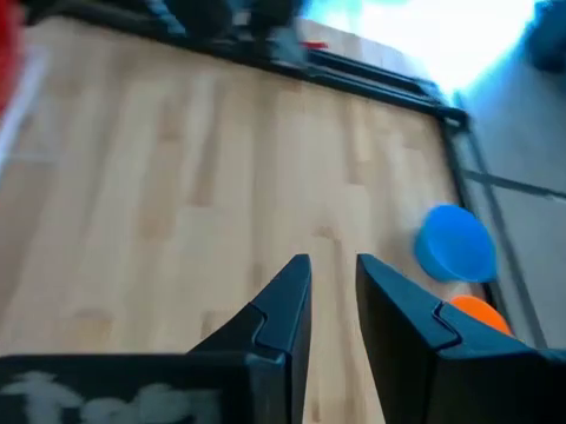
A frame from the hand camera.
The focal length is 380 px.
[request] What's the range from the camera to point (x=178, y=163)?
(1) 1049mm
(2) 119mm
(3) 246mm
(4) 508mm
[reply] 4
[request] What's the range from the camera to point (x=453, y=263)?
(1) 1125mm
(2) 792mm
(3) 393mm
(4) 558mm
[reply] 4
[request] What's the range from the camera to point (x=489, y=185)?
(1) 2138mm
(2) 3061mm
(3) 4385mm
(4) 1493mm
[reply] 1
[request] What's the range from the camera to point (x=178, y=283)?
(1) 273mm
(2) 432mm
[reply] 2
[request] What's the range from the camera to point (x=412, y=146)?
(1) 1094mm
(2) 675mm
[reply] 2
